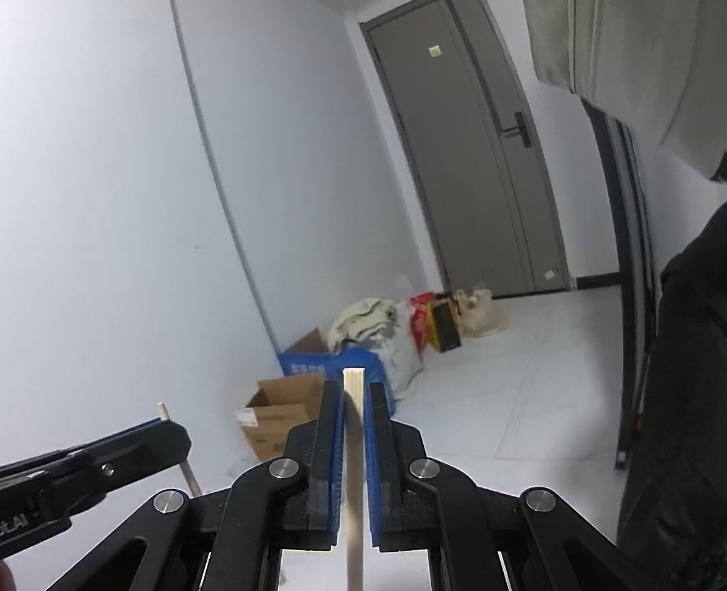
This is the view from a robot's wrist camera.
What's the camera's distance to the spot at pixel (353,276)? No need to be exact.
Roughly 6 feet from the viewpoint.
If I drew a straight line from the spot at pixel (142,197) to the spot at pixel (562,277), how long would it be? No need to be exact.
About 7 feet, straight-line.
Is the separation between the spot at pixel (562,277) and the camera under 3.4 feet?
No.
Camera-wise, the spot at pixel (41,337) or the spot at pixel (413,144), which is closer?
The spot at pixel (41,337) is closest.
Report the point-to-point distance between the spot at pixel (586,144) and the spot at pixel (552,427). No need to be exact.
Best guess: 5 feet.
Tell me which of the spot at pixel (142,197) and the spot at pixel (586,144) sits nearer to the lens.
The spot at pixel (142,197) is closest.
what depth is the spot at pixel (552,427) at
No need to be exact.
Close to 3 feet.
